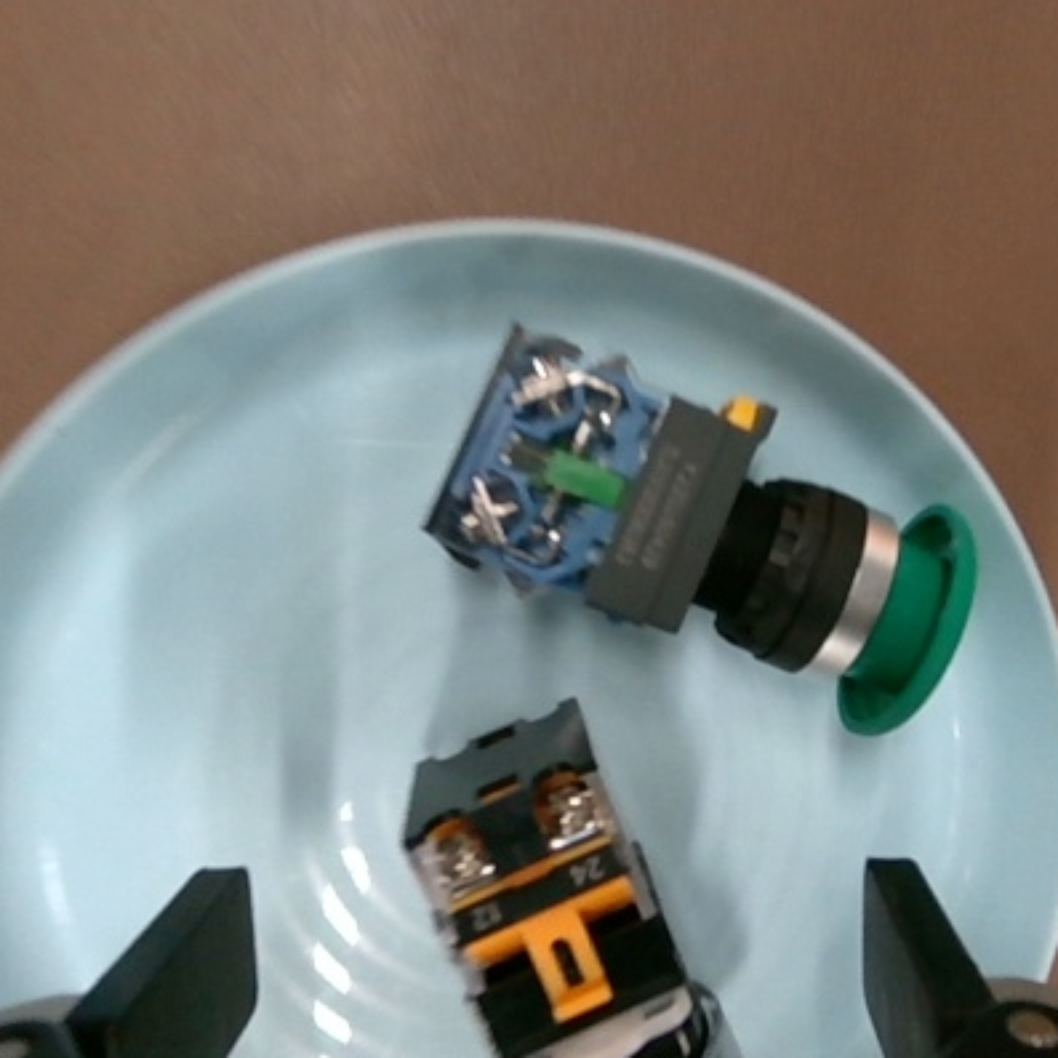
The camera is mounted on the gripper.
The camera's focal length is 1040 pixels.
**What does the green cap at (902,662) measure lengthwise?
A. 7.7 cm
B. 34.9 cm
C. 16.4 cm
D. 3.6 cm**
D

